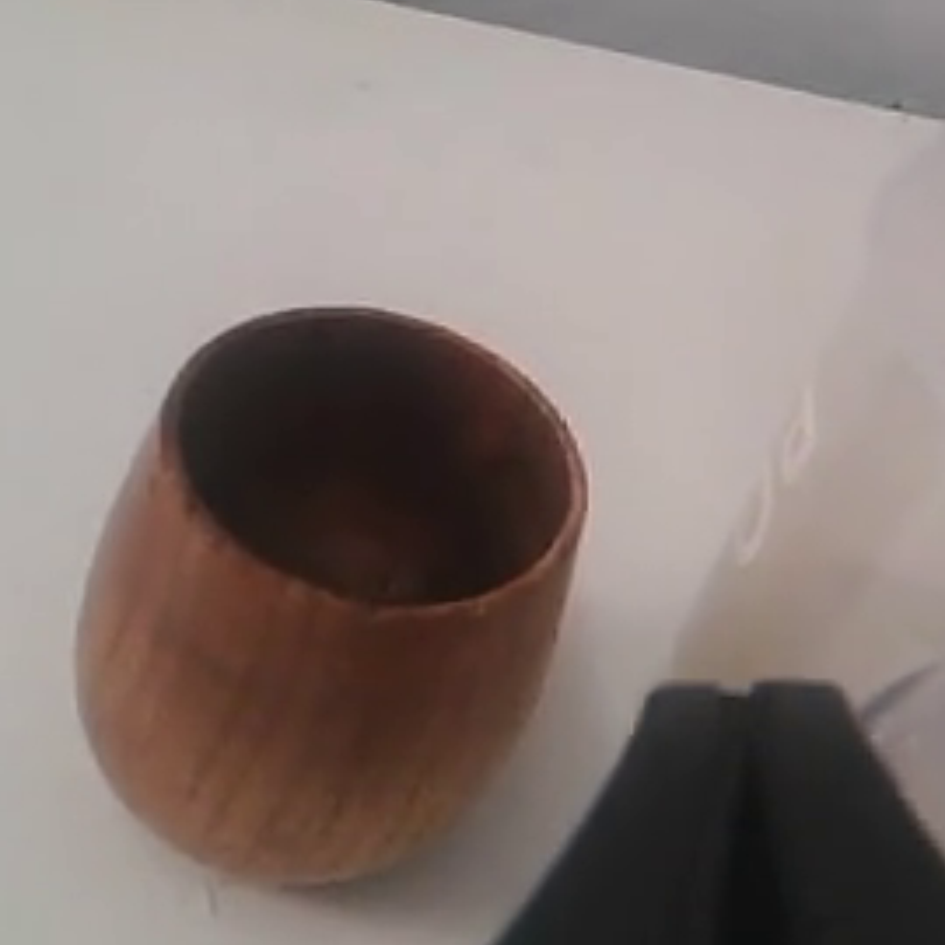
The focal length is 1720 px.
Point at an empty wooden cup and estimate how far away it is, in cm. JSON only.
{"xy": [334, 596], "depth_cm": 24.3}
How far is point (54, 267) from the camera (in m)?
0.38
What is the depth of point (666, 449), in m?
0.41
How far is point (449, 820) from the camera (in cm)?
28.2
